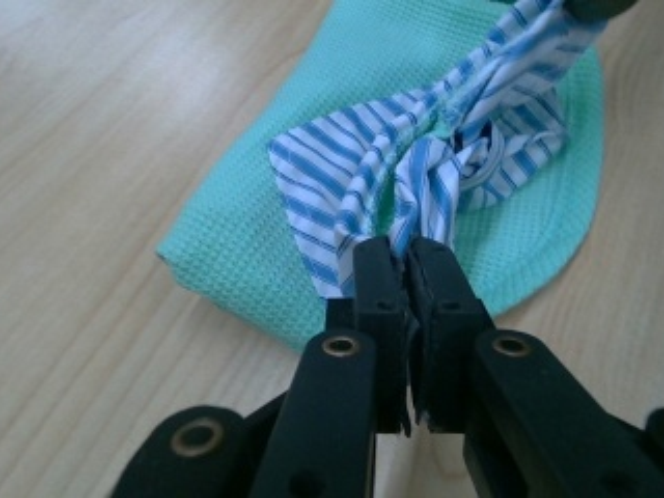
> The striped cloth @ 409,173 — depth? No need to be exact.
0.12 metres
> Tell me how far into the scene the spot at 648,262 sits, measured from the camera. No need to be exact.
0.14 metres
> Depth of the spot at 156,401 from the viewer? No need to be exact.
0.15 metres
> How much farther than the spot at 38,395 is the spot at 19,25 from the camera? No need to be exact.
0.09 metres
> Camera distance of the spot at 196,335? No need to be exact.
0.16 metres
> How far off is the spot at 488,405 from whoever took this picture? No need to be exact.
0.06 metres
> distance from the spot at 156,401 to the striped cloth @ 409,173? No need to be exact.
0.11 metres
> Give me the range from the camera to the spot at 611,129. No need to be exact.
0.17 metres
